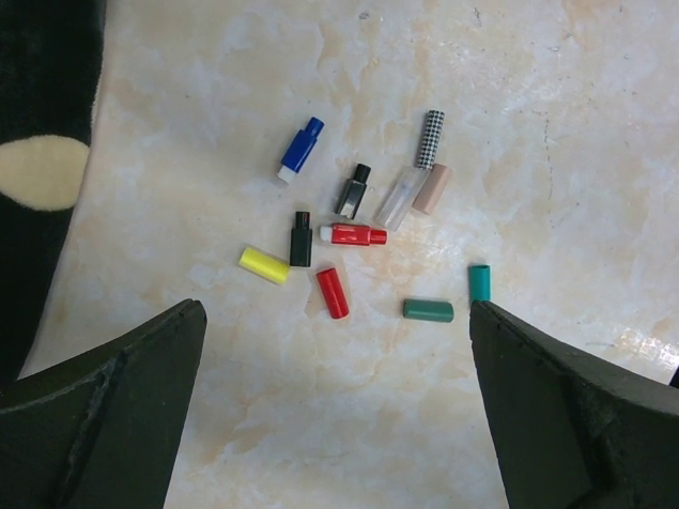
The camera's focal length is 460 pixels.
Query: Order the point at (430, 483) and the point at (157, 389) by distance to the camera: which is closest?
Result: the point at (157, 389)
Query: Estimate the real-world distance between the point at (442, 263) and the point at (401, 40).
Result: 0.139 m
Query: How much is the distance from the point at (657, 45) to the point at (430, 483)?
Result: 0.319 m
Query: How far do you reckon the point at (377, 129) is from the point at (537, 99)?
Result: 0.101 m
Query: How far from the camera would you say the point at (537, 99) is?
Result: 0.286 m
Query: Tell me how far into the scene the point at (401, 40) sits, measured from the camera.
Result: 0.276 m
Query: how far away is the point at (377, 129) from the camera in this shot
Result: 0.283 m
